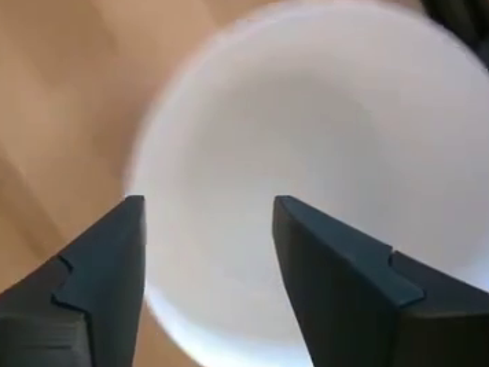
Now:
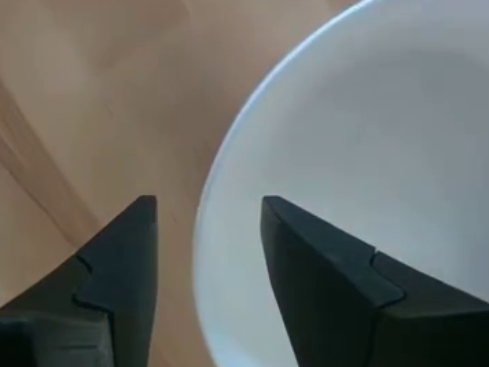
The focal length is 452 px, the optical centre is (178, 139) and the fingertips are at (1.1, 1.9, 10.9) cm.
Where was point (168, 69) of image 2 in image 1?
[105, 88]
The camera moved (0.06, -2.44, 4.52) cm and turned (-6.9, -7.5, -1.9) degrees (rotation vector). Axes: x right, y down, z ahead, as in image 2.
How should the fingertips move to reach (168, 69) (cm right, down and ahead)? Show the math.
In image 1: (105, 88)
Lens distortion: small
Without the rotation = (105, 88) rotated by (6.9, 7.5, 1.9) degrees = (167, 31)
Parallax in y = 31 - 69 = -38 px
Pixels from centre = 31 - 139 = -108 px
Depth = (focal length * move down - pixels from centre * move ahead) / parallax = (452 * (-2.44) - (-108) * 4.52) / (-38) = (-1102.88 - (-488.16)) / (-38) = -614.72 / (-38) = 16.2 cm
Right of the camera = (x - centre x) * depth / focal length = (168 - 178) * 16.2 / 452 = -0.4 cm
Down from the camera = (y - centre y) * depth / focal length = (69 - 139) * 16.2 / 452 = -2.5 cm
From the fingertips = (right, down, depth) - fingertips = (-0.4, -2.5, 16.2) - (1.1, 1.9, 10.9) = (-1.5, -4.4, 5.3) cm
Would the fingertips close on that exact spot? no
